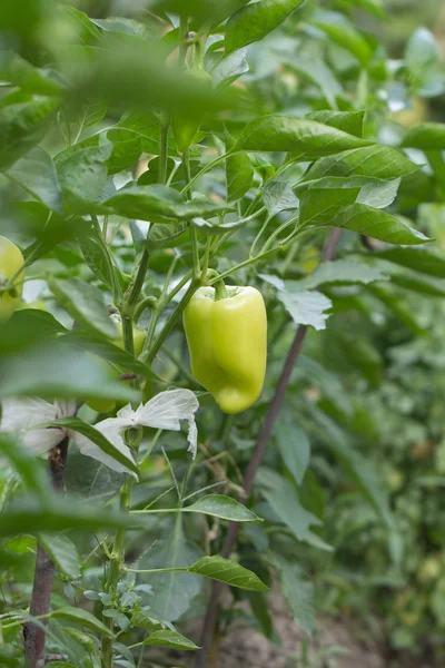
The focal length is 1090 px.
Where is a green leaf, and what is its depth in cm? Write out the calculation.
Pixel: (295, 137)
Endpoints: (241, 133), (369, 143)
Apparent size = √((369 − 241)² + (143 − 133)²) = 128 px
True size ≈ 8.4 cm
Depth = focal length × true size ÷ apparent size = 1090 × 8.4 ÷ 128 = 71.5 cm
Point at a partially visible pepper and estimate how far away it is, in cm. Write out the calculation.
Pixel: (228, 344)
Endpoints: (220, 287), (237, 412)
Apparent size = √((237 − 220)² + (412 − 287)²) = 126 px
True size ≈ 9.2 cm
Depth = focal length × true size ÷ apparent size = 1090 × 9.2 ÷ 126 = 79.6 cm
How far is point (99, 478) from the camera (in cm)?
79.6
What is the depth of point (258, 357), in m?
0.81
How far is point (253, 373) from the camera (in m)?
0.81
